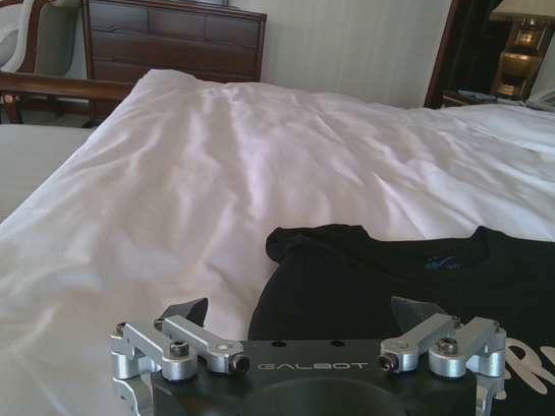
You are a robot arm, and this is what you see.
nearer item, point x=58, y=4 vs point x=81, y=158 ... point x=81, y=158
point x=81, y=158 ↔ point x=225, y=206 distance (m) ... 0.22
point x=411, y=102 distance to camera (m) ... 3.56
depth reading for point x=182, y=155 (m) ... 0.62
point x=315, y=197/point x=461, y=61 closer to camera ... point x=315, y=197
